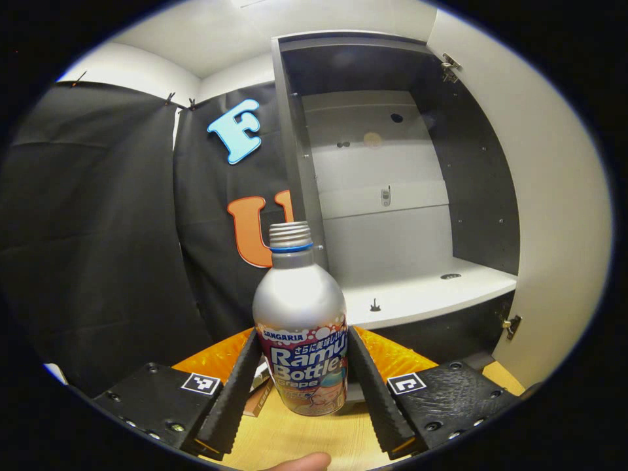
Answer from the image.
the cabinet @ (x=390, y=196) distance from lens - 477 mm
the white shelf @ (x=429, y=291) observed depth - 288 mm
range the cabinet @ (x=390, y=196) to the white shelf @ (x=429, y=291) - 282 mm
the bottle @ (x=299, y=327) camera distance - 96 mm
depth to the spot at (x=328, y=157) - 487 mm
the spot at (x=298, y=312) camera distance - 99 mm
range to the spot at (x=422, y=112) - 449 mm
